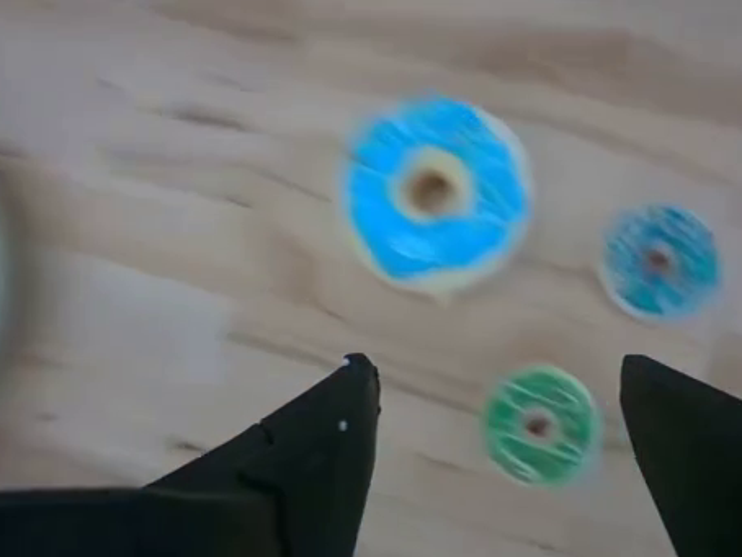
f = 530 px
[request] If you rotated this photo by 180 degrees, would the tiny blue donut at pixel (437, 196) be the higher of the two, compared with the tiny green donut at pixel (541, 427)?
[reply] no
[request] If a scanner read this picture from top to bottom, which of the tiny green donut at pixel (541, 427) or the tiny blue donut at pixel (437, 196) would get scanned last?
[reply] the tiny green donut
